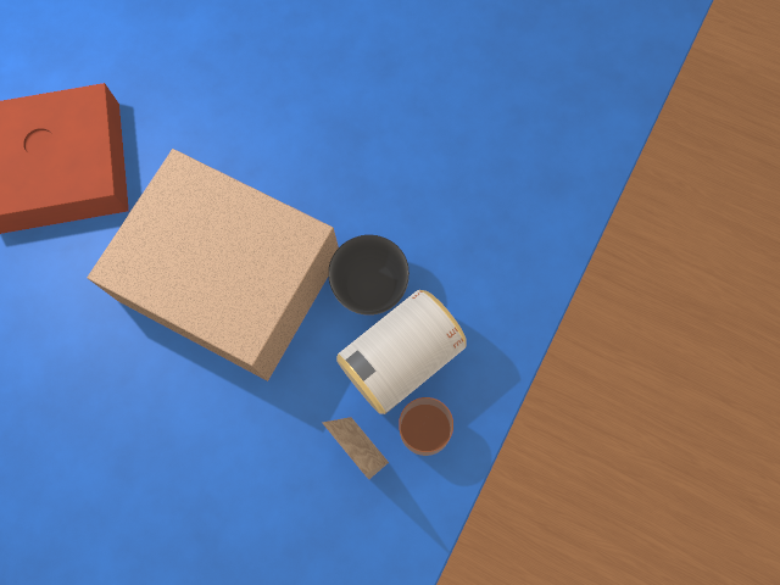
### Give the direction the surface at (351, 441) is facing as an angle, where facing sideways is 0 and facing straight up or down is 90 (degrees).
16

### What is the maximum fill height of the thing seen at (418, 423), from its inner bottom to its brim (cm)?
3.8

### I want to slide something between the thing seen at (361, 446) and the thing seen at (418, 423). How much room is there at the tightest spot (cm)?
2.3

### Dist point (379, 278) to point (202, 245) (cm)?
18.6

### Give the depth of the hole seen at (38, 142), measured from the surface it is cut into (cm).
0.4

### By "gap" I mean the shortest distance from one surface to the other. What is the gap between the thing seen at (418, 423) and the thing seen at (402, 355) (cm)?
0.7

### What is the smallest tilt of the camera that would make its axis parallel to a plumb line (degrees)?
17

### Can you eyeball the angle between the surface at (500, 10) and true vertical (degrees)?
90

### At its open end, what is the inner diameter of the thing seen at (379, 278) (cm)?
7.9

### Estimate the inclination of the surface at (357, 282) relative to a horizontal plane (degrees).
0

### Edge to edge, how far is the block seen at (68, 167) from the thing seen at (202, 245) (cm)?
4.6

